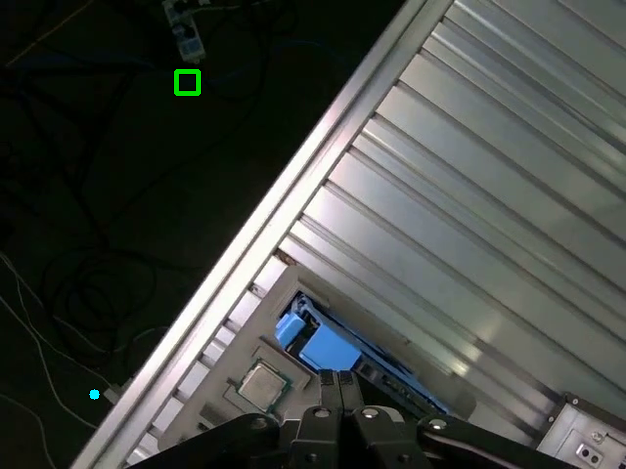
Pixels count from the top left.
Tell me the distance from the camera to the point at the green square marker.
about 118.6 centimeters

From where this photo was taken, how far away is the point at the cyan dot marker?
about 116.2 centimeters

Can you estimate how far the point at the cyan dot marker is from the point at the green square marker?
about 99.4 centimeters

